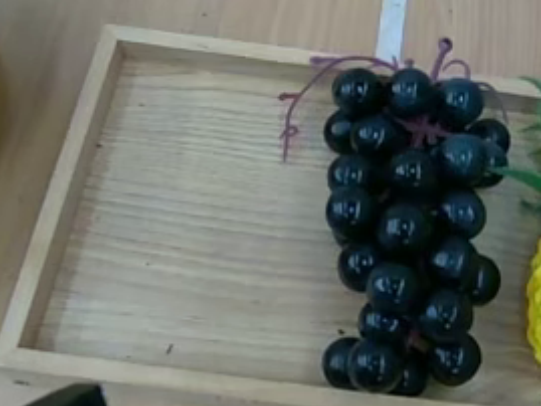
1. Distance of the spot at x=433, y=33 from the lens? Answer in a sentence.
The z-distance from the camera to the spot at x=433, y=33 is 15.4 inches.
2. please estimate depth for the spot at x=451, y=286
Answer in a sentence.
Along the camera's viewing axis, the spot at x=451, y=286 is 11.1 inches out.
3. Depth check: is the spot at x=427, y=270 in front of the spot at x=487, y=125 from the camera's point of view? (yes/no)
Yes.
4. how far between the spot at x=427, y=270 and the spot at x=459, y=222
Answer in a sentence.
The distance of the spot at x=427, y=270 from the spot at x=459, y=222 is about 0.9 inches.
5. Of the spot at x=278, y=127 and the spot at x=459, y=222, which has the smaller depth? Answer in a sentence.
Between the spot at x=459, y=222 and the spot at x=278, y=127, the nearer to the camera turns out to be the spot at x=459, y=222.
6. distance camera the spot at x=175, y=149
Tell me briefly.
The depth of the spot at x=175, y=149 is 14.3 inches.
